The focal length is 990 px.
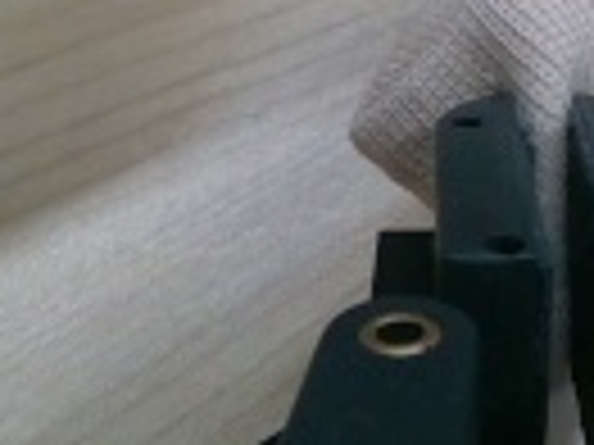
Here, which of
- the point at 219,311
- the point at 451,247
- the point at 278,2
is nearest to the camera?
the point at 451,247

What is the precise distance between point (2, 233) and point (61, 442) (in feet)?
0.09

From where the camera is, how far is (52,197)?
13.9cm

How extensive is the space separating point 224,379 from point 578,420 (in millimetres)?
52

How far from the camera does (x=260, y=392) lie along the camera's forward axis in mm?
130

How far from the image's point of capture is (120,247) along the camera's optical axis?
13.7cm

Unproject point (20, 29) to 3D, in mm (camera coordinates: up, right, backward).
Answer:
(29, -40, -150)

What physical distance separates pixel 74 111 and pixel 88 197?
0.01 meters

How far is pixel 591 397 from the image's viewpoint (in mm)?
84

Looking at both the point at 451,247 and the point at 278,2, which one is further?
the point at 278,2

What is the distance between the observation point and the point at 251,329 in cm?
13.4

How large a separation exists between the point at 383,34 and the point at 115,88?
4.4 centimetres

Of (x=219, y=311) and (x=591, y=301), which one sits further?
(x=219, y=311)

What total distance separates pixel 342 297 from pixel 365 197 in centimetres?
1.6

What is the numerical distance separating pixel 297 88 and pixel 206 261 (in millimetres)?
32

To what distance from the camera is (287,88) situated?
153mm

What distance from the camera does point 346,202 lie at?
145mm

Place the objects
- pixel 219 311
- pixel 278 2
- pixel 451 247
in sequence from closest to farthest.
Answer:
pixel 451 247 → pixel 219 311 → pixel 278 2

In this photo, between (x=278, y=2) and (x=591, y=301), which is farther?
(x=278, y=2)

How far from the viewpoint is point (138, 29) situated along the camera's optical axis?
153 millimetres

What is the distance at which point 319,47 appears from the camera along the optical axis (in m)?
0.16

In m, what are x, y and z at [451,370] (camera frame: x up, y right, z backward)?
(-0.010, 0.010, -0.066)

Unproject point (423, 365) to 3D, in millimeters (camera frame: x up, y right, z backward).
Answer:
(-10, 9, -67)
